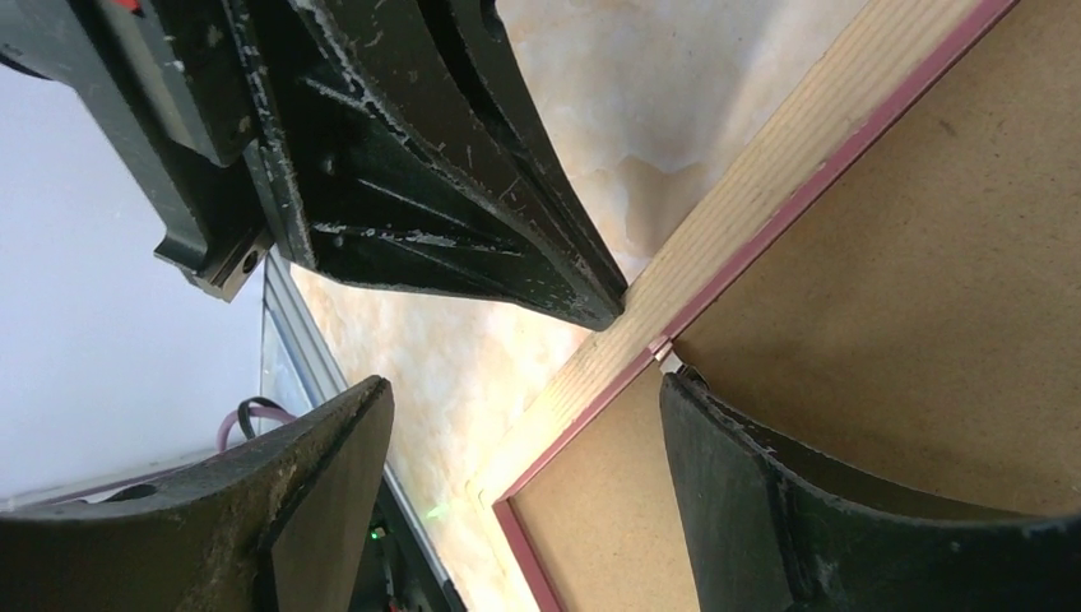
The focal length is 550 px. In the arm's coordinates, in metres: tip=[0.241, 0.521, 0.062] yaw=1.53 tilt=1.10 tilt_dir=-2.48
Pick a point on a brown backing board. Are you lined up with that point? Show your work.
Brown backing board: at (887, 338)
Spot straight below the gripper: (589, 373)
Gap right in the picture ≈ 0.075 m
Gap up in the picture ≈ 0.020 m
Picture right, in the arm's axes = (cos(yaw), sin(yaw)) = (cos(1.53), sin(1.53)) = (0.041, 0.999)
Picture up, in the arm's axes = (-sin(yaw), cos(yaw)) = (-0.999, 0.041)
Move = gap right × picture right + gap up × picture up = 0.075 × (0.041, 0.999) + 0.020 × (-0.999, 0.041) = (-0.017, 0.076) m
Goal = tip + move = (0.241, 0.521) + (-0.017, 0.076) = (0.224, 0.597) m
Distance to move = √((-0.017)² + 0.076²) = 0.078 m
Lined up (within 0.02 m)? 0.078 ≥ 0.02, so no
